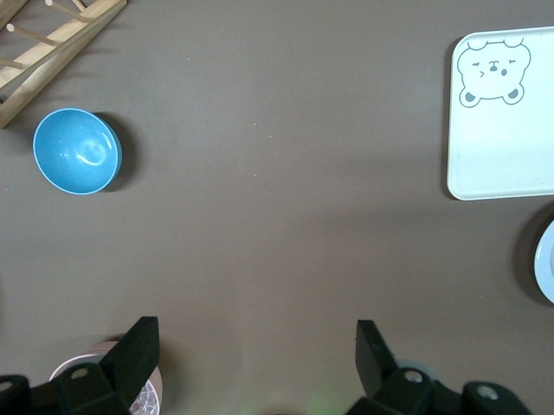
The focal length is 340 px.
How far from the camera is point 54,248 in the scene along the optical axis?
616mm

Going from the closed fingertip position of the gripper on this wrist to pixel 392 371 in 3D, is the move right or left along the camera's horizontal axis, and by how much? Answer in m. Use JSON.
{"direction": "right", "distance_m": 0.049}

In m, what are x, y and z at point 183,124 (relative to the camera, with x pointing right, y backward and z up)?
(-0.162, -0.565, 0.147)

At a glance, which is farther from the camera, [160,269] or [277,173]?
[160,269]

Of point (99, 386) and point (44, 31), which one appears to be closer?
point (99, 386)

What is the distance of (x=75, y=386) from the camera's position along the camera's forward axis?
0.319ft

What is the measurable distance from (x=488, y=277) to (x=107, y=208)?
709 mm

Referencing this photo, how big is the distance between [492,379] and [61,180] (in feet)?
2.889

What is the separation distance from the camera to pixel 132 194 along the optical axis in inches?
23.33

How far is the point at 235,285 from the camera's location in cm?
62.7

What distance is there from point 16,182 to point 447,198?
30.12 inches

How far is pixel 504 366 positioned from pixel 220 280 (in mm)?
583

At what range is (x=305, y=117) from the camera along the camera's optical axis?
561mm

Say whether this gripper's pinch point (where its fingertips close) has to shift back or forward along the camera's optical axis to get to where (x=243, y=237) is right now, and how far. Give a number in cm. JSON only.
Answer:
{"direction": "forward", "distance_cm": 44.3}

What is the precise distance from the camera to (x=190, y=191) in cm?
59.0

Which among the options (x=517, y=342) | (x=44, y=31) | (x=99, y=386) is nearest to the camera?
(x=99, y=386)

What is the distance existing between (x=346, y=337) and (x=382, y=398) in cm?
59.7

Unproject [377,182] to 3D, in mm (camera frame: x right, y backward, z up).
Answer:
(170, -583, 49)

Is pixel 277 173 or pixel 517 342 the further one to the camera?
pixel 517 342

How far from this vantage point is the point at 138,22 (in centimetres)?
53.1

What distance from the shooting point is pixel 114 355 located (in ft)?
0.381

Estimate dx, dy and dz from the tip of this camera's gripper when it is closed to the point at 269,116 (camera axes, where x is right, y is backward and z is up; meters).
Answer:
(-0.007, -0.397, 0.221)

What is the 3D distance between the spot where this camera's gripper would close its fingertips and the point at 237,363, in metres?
0.559

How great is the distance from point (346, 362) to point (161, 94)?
0.602 metres

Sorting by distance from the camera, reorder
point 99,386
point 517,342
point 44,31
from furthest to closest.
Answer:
point 517,342
point 44,31
point 99,386

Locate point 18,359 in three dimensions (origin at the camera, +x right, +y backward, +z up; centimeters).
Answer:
(-52.4, -66.8, -29.7)

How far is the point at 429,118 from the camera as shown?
0.559 metres
